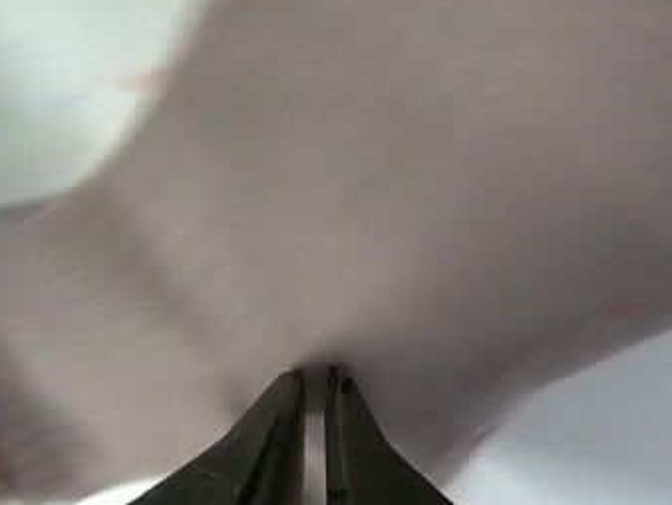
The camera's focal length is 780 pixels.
Camera-to-pixel x=430, y=414 range?
(1) 10.5 cm
(2) 15.2 cm

2

Find the distance between pixel x=28, y=34 and pixel x=175, y=36.
(1) 2.9 cm
(2) 1.4 cm

1

Hey, which is nearer the camera, pixel x=418, y=448 or pixel x=148, y=500?
(1) pixel x=148, y=500
(2) pixel x=418, y=448

1

Tell me how far into the scene pixel x=28, y=34 sits, measured from the camera.
(1) 13.0 cm
(2) 6.2 cm
(3) 57.2 cm
(4) 27.3 cm

1

Camera-to-pixel x=175, y=36 range?
(1) 6.3 cm
(2) 3.3 cm
(3) 11.9 cm
(4) 1.7 cm

3

